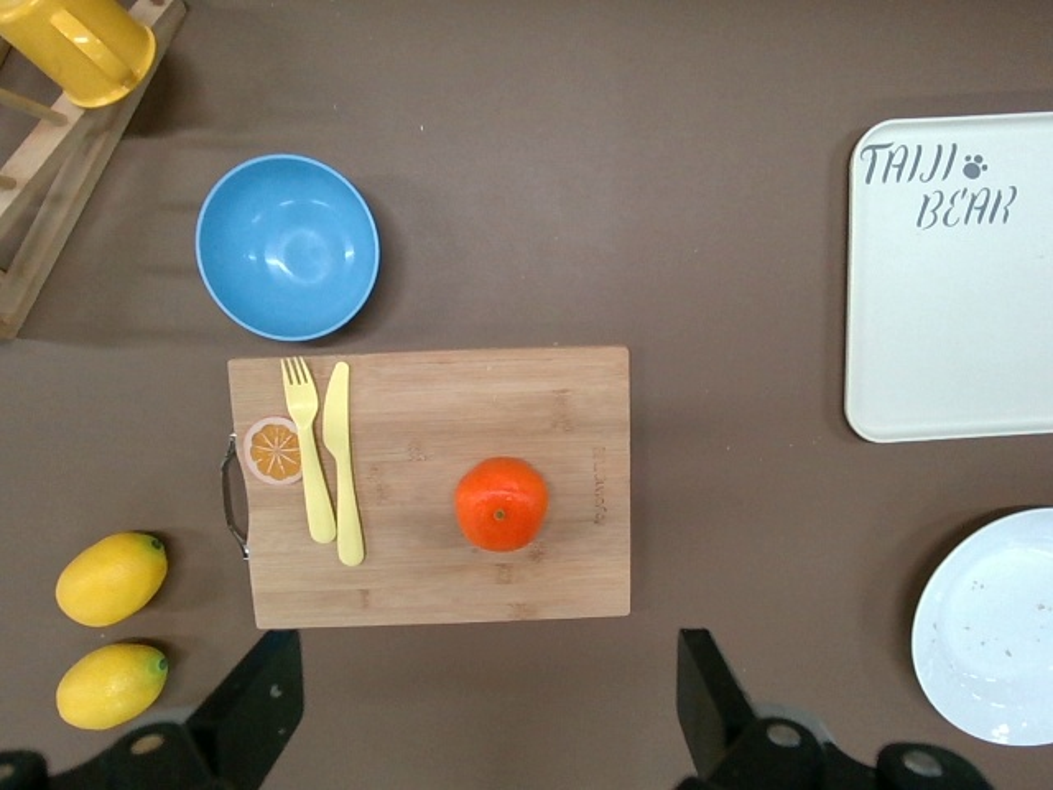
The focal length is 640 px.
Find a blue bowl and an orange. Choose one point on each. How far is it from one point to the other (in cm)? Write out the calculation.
Blue bowl: at (287, 231), depth ≈ 50.5 cm
Orange: at (502, 497), depth ≈ 48.6 cm
Offset across the image ≈ 27.1 cm
Depth offset = 50.5 − 48.6 = 1.9 cm
Distance = √(offset across the image² + depth offset²) = √(27.1² + 1.9²) = 27.2 cm
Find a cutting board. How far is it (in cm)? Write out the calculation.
Position in the image: (433, 412)
Edges: (246, 493), (630, 481)
Span in the image = √((630 − 246)² + (493 − 481)²) = 384 px
Physical span ≈ 32.5 cm
Distance = focal length × physical span / span in the image = 640 × 32.5 / 384 = 54.2 cm
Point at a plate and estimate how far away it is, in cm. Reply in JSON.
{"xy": [981, 641], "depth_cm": 58.7}
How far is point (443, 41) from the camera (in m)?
0.500
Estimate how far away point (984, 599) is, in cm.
58.2
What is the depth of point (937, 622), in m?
0.576
